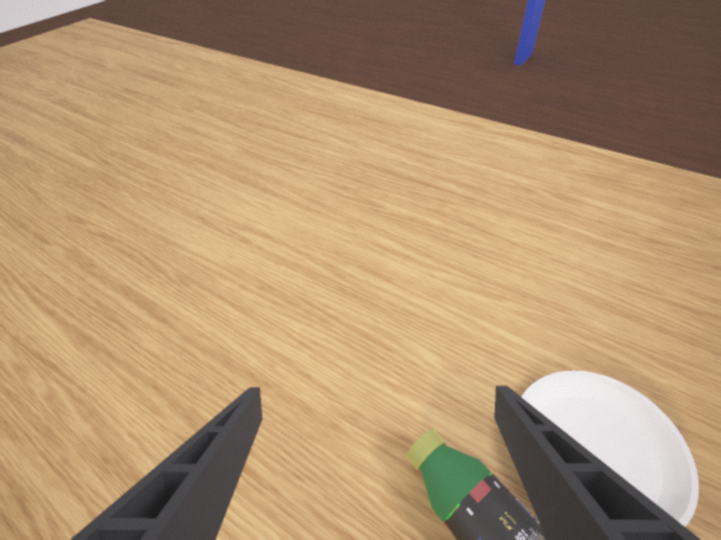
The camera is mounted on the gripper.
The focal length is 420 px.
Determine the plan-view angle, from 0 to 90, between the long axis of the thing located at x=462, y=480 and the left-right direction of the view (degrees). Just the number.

52

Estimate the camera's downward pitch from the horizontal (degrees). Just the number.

47

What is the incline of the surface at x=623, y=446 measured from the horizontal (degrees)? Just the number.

0

